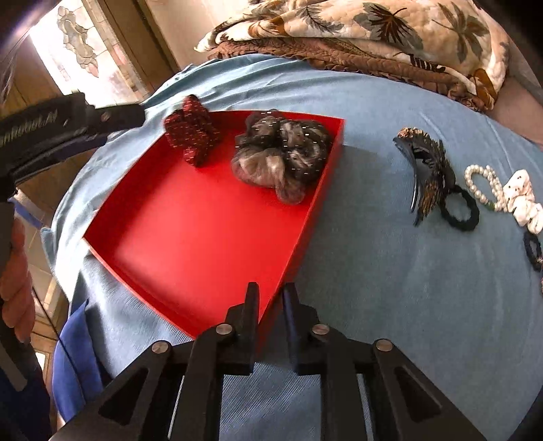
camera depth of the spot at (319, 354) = 0.068 m
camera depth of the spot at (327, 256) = 0.157 m
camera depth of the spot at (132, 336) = 0.149 m
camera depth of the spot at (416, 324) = 0.113 m
